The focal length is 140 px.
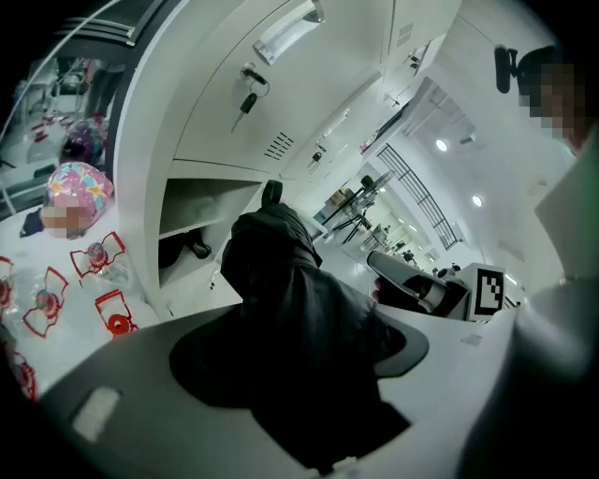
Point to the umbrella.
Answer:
[299, 310]

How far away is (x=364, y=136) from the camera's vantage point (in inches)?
24.68

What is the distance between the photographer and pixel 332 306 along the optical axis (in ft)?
0.313

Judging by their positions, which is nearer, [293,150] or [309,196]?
[293,150]

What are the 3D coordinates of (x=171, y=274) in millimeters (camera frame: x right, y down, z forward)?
(-445, 127, 377)

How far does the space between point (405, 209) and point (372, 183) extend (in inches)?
195.48

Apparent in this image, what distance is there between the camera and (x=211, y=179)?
1.452 feet

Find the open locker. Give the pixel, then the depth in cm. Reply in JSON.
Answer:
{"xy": [201, 220], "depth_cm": 38.2}

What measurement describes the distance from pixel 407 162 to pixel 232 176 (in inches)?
267.63

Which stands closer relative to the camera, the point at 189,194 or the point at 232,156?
the point at 232,156

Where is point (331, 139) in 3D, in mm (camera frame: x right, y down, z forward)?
(102, -330, 414)

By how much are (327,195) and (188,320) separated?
4.183 ft

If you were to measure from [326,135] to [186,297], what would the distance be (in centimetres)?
92.8

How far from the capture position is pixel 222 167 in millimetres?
209

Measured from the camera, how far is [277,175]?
38.0cm

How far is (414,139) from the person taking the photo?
13.189ft

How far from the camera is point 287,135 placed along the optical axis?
0.851ft

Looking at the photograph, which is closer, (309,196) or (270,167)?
(270,167)

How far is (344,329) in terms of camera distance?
8.4 centimetres
